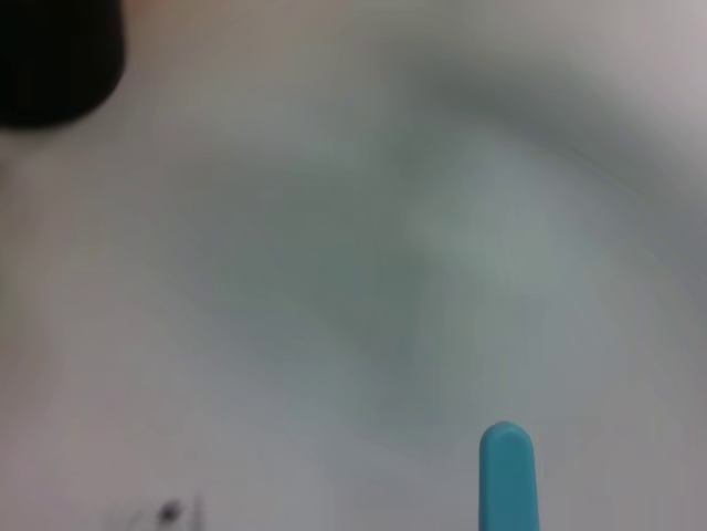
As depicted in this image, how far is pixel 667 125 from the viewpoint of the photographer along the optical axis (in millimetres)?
343

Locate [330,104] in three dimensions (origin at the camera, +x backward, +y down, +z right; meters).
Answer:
(-0.306, -0.074, -0.007)

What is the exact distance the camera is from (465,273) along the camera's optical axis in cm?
29.0

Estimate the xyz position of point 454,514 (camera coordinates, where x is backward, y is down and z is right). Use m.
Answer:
(-0.252, 0.092, 0.040)

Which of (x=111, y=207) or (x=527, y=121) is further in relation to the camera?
(x=527, y=121)

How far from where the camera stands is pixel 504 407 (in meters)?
0.272

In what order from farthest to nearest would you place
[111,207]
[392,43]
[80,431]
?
[392,43]
[111,207]
[80,431]

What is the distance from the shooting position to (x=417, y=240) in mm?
291

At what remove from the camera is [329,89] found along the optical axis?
0.309m

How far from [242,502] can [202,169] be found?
0.133 m

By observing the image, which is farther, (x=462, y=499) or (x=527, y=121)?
(x=527, y=121)

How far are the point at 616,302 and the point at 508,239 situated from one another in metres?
0.055

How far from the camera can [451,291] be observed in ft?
0.936

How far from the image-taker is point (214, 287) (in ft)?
0.869

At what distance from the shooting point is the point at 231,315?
0.860 feet

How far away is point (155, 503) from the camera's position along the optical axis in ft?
0.763

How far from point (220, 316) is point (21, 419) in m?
0.076

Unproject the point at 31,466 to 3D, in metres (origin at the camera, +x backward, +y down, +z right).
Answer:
(-0.229, 0.067, -0.106)

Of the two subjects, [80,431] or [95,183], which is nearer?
[80,431]

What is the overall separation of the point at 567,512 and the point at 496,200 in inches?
5.26

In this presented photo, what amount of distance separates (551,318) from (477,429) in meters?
0.061

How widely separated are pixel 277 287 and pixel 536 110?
15.8 centimetres

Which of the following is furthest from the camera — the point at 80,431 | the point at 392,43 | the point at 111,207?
the point at 392,43
